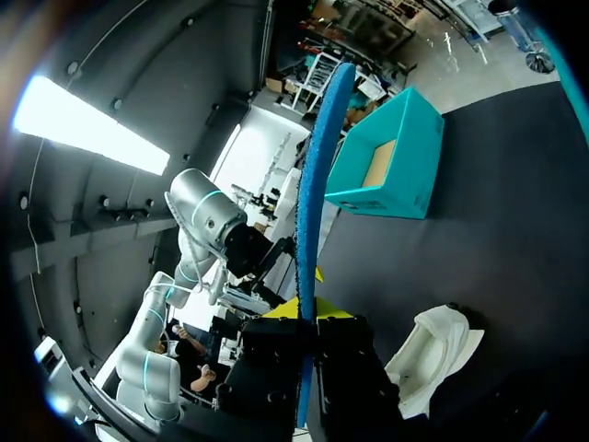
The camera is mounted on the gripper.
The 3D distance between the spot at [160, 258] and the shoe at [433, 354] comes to 5776 mm.
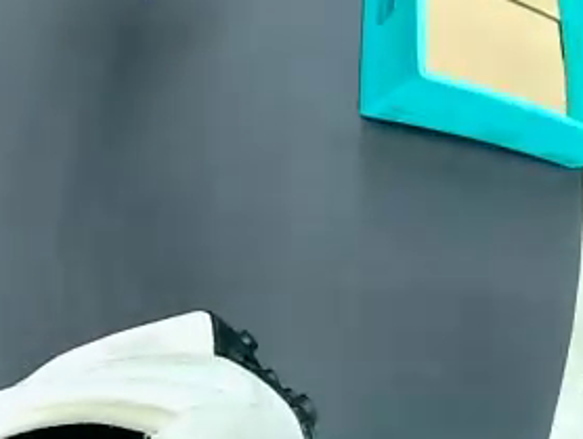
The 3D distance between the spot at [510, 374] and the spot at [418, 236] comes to 218 mm.
